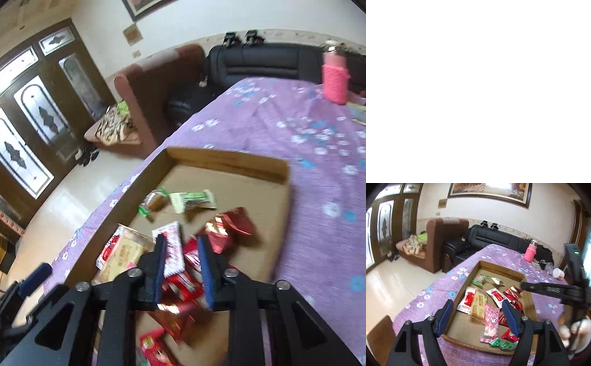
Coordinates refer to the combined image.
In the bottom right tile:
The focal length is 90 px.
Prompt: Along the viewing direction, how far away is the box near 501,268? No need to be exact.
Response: around 0.3 metres

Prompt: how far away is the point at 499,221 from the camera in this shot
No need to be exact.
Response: around 1.5 metres

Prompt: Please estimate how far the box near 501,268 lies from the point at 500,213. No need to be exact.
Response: around 1.7 metres

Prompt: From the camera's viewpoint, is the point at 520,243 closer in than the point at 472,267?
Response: no

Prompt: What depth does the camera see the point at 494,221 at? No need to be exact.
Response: around 1.5 metres

